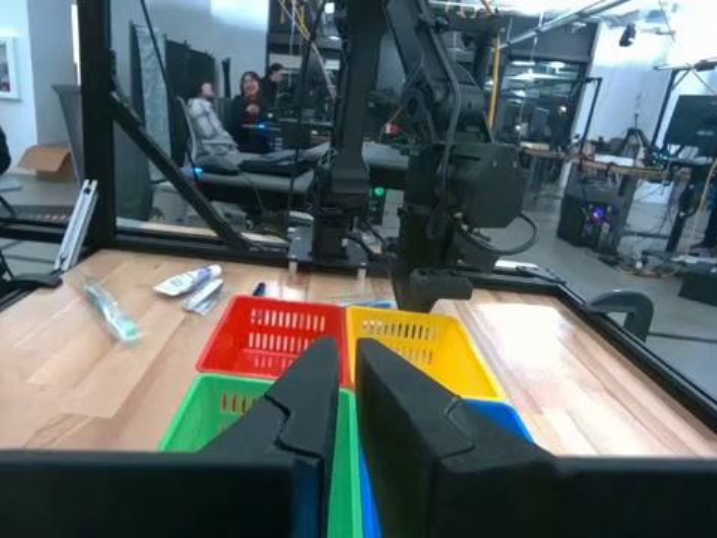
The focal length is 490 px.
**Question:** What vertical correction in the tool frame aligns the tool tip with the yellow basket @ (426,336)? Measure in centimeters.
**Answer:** Move 17.9 centimeters down.

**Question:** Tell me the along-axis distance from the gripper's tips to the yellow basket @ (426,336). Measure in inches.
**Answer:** Around 13.4 inches to go.

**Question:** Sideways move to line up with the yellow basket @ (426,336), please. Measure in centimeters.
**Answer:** 10.6 centimeters to the right, more or less.

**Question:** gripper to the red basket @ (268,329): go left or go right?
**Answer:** left

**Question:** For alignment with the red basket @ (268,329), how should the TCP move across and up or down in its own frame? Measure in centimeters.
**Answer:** You'd move 5.4 centimeters to the left and 17.1 centimeters down.

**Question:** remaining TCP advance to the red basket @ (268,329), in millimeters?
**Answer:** Looks like 343 millimeters.

